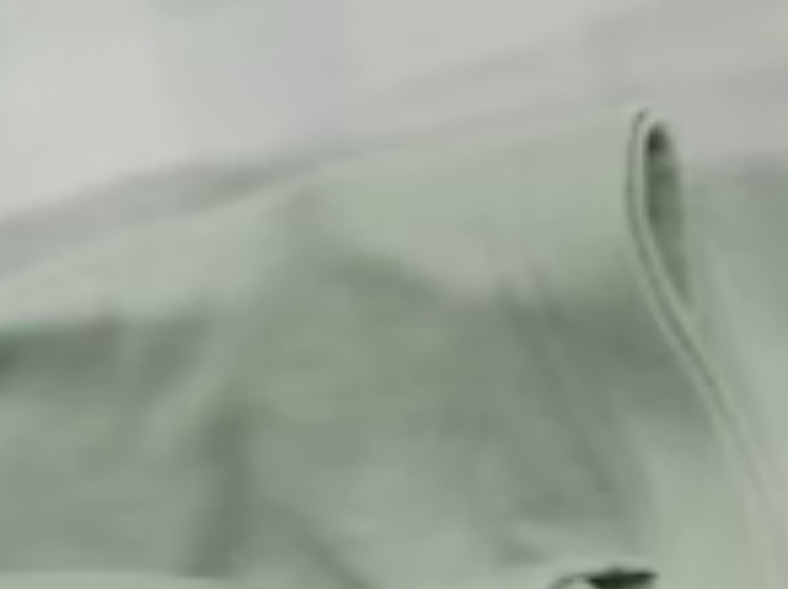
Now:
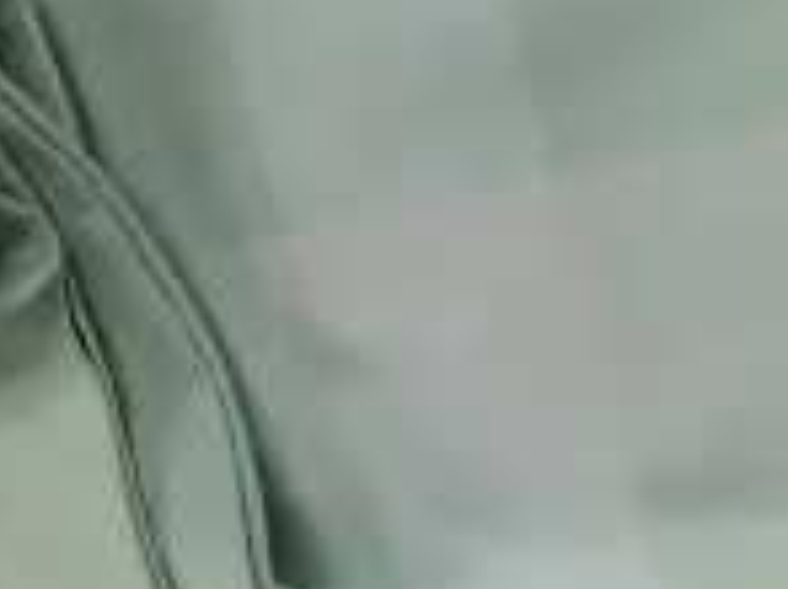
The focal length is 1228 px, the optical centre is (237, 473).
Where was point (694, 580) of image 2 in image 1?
out of view
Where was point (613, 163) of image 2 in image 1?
out of view
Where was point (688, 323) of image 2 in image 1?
out of view
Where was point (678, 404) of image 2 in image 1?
out of view
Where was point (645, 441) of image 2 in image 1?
out of view
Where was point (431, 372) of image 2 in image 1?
out of view
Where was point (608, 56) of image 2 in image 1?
out of view
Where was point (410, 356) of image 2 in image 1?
out of view
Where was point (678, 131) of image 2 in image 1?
out of view
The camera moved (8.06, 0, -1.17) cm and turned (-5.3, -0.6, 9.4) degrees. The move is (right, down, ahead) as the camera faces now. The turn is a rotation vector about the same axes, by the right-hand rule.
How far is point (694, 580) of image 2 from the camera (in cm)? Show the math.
Match in image 1: out of view, so can't triangulate
Depth by eye ~ 17.4 cm
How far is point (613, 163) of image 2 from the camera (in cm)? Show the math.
Match in image 1: out of view, so can't triangulate
Depth by eye ~ 15.4 cm
